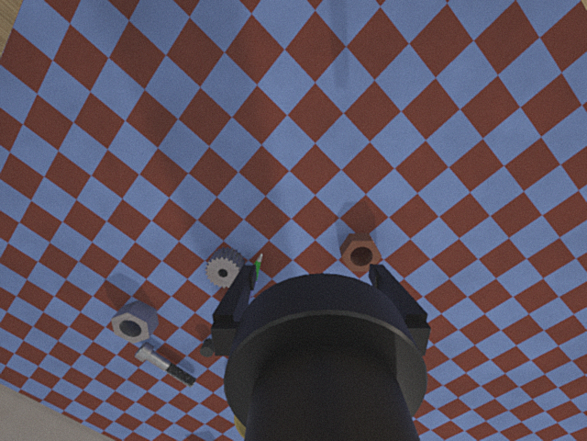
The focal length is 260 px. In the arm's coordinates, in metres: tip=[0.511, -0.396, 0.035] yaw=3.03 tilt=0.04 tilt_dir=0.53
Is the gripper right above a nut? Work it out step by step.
Nut: at (360, 260)
Going straight down, the gripper lands at: (310, 231)
Error right in the picture ≈ 0.048 m
Error up in the picture ≈ -0.028 m
Picture right, in the arm's axes = (cos(yaw), sin(yaw)) = (cos(3.03), sin(3.03)) = (-0.994, 0.111)
Picture up, in the arm's axes = (-sin(yaw), cos(yaw)) = (-0.111, -0.994)
Move = error right × picture right + error up × picture up = 0.048 × (-0.994, 0.111) + (-0.028) × (-0.111, -0.994) = (-0.045, 0.033) m
Goal = tip + move = (0.511, -0.396) + (-0.045, 0.033) = (0.466, -0.363) m
Distance to move = √((-0.045)² + 0.033²) = 0.056 m
Lined up (within 0.02 m)? 0.056 ≥ 0.02, so no
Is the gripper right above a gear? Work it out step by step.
Gear: at (227, 262)
Going straight down, the gripper lands at: (310, 231)
Error right in the picture ≈ -0.079 m
Error up in the picture ≈ -0.022 m
Picture right, in the arm's axes = (cos(yaw), sin(yaw)) = (cos(3.03), sin(3.03)) = (-0.994, 0.111)
Picture up, in the arm's axes = (-sin(yaw), cos(yaw)) = (-0.111, -0.994)
Move = error right × picture right + error up × picture up = -0.079 × (-0.994, 0.111) + (-0.022) × (-0.111, -0.994) = (0.081, 0.013) m
Goal = tip + move = (0.511, -0.396) + (0.081, 0.013) = (0.592, -0.383) m
Distance to move = √(0.081² + 0.013²) = 0.082 m
Lined up (within 0.02 m)? 0.082 ≥ 0.02, so no
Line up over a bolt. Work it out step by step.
Bolt: at (164, 364)
Going straight down, the gripper lands at: (310, 231)
Error right in the picture ≈ -0.175 m
Error up in the picture ≈ -0.171 m
Picture right, in the arm's axes = (cos(yaw), sin(yaw)) = (cos(3.03), sin(3.03)) = (-0.994, 0.111)
Picture up, in the arm's axes = (-sin(yaw), cos(yaw)) = (-0.111, -0.994)
Move = error right × picture right + error up × picture up = -0.175 × (-0.994, 0.111) + (-0.171) × (-0.111, -0.994) = (0.193, 0.151) m
Goal = tip + move = (0.511, -0.396) + (0.193, 0.151) = (0.704, -0.245) m
Distance to move = √(0.193² + 0.151²) = 0.245 m
Lined up already (within 0.02 m)? 0.245 ≥ 0.02, so no
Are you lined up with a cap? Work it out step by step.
Cap: at (207, 348)
Going straight down, the gripper lands at: (310, 231)
Error right in the picture ≈ -0.118 m
Error up in the picture ≈ -0.142 m
Picture right, in the arm's axes = (cos(yaw), sin(yaw)) = (cos(3.03), sin(3.03)) = (-0.994, 0.111)
Picture up, in the arm's axes = (-sin(yaw), cos(yaw)) = (-0.111, -0.994)
Move = error right × picture right + error up × picture up = -0.118 × (-0.994, 0.111) + (-0.142) × (-0.111, -0.994) = (0.133, 0.128) m
Goal = tip + move = (0.511, -0.396) + (0.133, 0.128) = (0.644, -0.268) m
Distance to move = √(0.133² + 0.128²) = 0.185 m
Lined up (within 0.02 m)? 0.185 ≥ 0.02, so no
